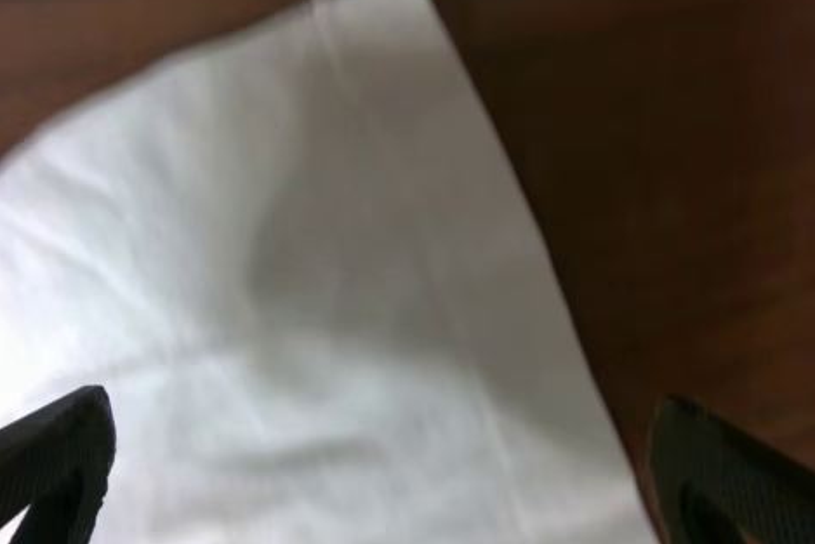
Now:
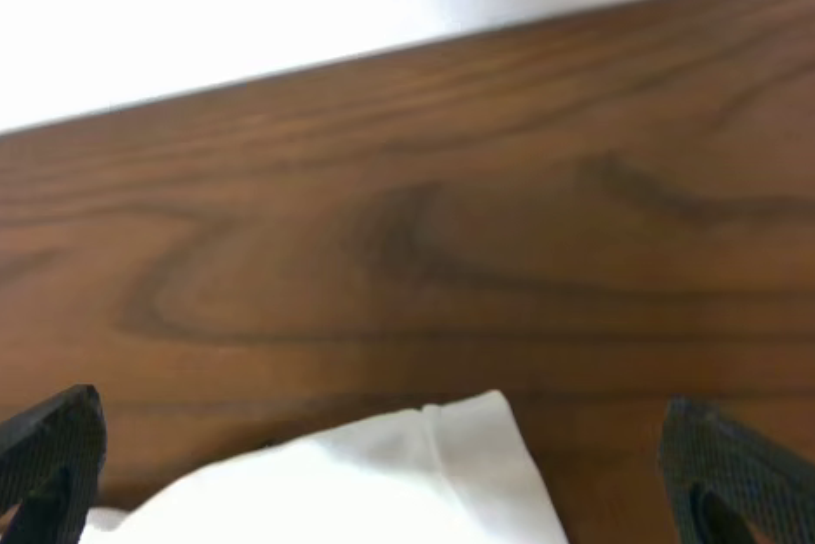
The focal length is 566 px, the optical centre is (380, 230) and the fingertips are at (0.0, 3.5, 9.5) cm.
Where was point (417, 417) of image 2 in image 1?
[309, 21]
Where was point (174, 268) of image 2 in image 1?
out of view
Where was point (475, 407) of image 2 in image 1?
[382, 1]
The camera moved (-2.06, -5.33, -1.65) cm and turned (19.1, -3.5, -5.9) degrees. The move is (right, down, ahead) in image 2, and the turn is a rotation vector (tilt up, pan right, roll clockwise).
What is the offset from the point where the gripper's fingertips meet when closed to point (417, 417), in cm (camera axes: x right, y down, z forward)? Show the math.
Same point in image 1: (309, 21)
Lens distortion: small
Without the rotation = (309, 21) rotated by (-19.1, 3.5, 5.9) degrees = (358, 215)
Parallax in y = 215 - 417 = -202 px
Pixels from centre = 215 - 230 = -15 px
Depth = (focal length * move down - pixels from centre * move ahead) / parallax = (566 * (-5.33) - (-15) * (-1.65)) / (-202) = (-3016.78 - 24.75) / (-202) = -3041.53 / (-202) = 15.1 cm
Right of the camera = (x - centre x) * depth / focal length = (417 - 380) * 15.1 / 566 = 1.0 cm
Down from the camera = (y - centre y) * depth / focal length = (417 - 230) * 15.1 / 566 = 5.0 cm
From the fingertips = (right, down, depth) - fingertips = (1.0, 5.0, 15.1) - (0.0, 3.5, 9.5) = (1.0, 1.5, 5.6) cm
Between the fingers? no
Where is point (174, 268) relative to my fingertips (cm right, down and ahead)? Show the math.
Same point in image 1: out of view, so can't triangulate
Estimated depth: about 20.3 cm
Right of the camera = (x - centre x) * depth / focal length = (174 - 380) * 20.3 / 566 = -7.4 cm
Down from the camera = (y - centre y) * depth / focal length = (268 - 230) * 20.3 / 566 = 1.4 cm
From the fingertips = (right, down, depth) - fingertips = (-7.4, 1.4, 20.3) - (0.0, 3.5, 9.5) = (-7.4, -2.1, 10.8) cm
Between the fingers? no
